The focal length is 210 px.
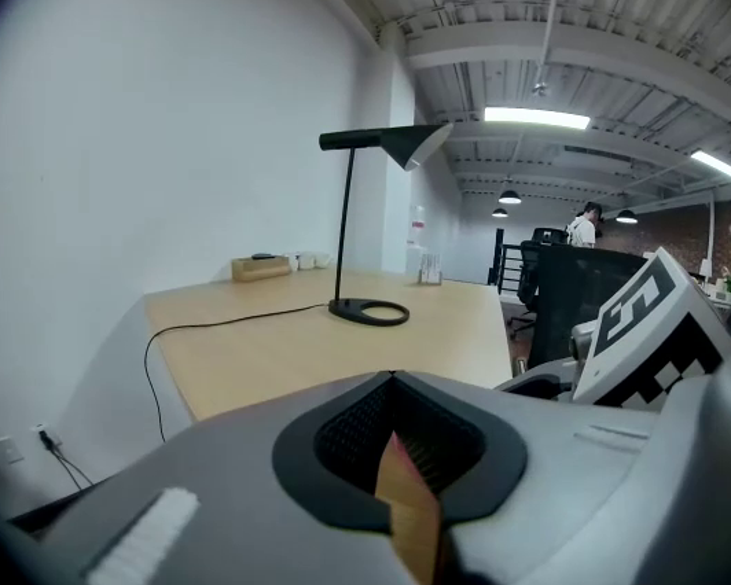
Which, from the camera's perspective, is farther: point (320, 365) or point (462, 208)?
point (462, 208)

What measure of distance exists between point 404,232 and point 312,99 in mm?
1210

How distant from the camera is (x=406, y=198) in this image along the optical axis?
1630 millimetres

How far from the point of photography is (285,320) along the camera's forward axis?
47.9 centimetres

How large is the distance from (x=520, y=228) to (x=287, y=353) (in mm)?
4970

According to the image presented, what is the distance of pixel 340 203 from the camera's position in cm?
135.8

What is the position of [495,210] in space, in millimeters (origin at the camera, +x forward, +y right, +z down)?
(3737, 2784, -1749)

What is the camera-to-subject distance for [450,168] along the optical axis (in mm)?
3834

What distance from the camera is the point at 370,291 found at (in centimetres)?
74.7

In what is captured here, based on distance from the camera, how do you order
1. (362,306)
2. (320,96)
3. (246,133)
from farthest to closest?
1. (320,96)
2. (246,133)
3. (362,306)

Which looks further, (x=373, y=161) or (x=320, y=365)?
(x=373, y=161)

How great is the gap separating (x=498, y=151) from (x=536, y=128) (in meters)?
1.196

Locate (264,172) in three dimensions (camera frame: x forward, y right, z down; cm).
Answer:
(85.7, -49.5, -56.2)

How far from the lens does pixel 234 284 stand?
749 mm

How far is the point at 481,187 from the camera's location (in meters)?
3.813

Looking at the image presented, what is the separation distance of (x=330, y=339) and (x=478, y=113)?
144.93 inches

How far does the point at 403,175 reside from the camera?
151.4 centimetres

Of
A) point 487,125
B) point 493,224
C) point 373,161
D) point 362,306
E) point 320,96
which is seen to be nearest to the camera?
point 362,306

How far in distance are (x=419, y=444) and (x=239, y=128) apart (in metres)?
1.142

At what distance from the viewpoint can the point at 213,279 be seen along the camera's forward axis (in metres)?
0.776

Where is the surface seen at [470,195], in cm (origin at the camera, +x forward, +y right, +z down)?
(401.4, 235.8, -218.9)

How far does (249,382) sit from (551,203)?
17.910 ft

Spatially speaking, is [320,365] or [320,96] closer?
[320,365]
